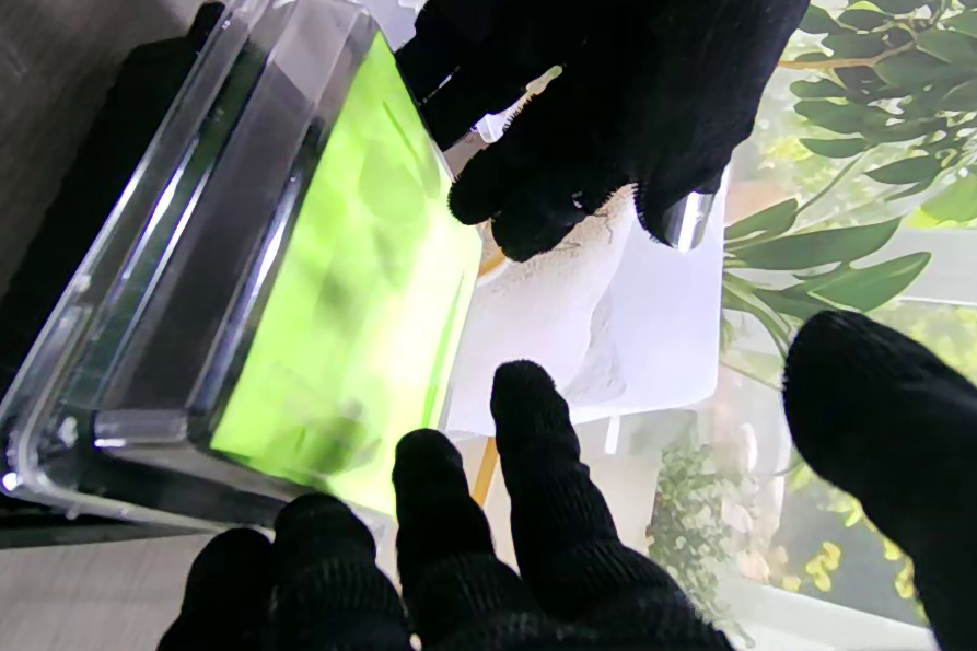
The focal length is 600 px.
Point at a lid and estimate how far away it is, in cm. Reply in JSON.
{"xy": [233, 372], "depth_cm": 11.9}
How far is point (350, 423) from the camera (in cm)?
15.8
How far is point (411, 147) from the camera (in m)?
0.183
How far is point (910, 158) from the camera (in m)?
0.402
